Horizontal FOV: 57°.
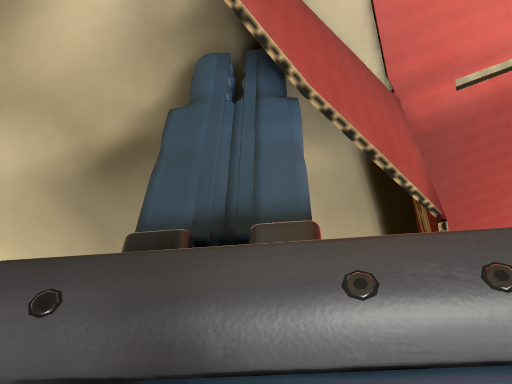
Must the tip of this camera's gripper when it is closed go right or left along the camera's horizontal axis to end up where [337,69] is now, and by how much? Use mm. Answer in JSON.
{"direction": "right", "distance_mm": 26}

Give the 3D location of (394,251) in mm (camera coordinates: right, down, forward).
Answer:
(19, 8, 66)

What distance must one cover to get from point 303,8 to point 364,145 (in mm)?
53

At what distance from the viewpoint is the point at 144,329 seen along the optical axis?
6.1 cm

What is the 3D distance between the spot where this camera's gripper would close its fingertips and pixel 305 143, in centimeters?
4.1

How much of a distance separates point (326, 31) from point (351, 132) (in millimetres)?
49

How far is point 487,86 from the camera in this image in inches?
6.77

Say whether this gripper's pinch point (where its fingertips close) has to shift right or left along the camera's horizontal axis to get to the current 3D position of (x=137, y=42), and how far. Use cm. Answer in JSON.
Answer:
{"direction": "left", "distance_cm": 3.4}

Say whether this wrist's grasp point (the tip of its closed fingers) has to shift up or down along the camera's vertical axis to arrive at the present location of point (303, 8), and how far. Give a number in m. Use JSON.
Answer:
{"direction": "up", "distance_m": 0.023}

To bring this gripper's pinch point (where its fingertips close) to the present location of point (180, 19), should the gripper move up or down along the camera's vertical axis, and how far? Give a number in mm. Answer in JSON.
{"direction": "up", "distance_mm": 22}

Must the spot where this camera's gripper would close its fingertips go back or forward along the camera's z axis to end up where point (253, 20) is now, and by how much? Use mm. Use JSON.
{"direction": "back", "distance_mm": 46}

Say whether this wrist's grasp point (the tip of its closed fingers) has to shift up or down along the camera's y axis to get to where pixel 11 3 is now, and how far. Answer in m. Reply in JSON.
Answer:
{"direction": "up", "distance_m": 0.023}

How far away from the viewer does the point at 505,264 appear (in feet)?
0.203

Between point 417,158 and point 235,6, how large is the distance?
2.73 inches

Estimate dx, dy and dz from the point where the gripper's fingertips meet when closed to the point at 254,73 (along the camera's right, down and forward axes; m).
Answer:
(0.003, 0.000, -0.021)

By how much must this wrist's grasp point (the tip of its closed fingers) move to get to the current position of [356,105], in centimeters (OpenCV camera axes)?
(3.0, 0.9, -2.7)

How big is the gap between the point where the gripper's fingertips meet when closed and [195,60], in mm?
21

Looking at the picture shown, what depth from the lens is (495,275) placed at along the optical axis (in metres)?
0.061

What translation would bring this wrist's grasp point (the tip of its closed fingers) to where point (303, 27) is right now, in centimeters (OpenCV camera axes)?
(1.7, -1.3, -2.1)

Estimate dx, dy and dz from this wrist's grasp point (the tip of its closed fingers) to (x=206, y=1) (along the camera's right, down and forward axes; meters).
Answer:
(-0.011, -0.026, -0.005)
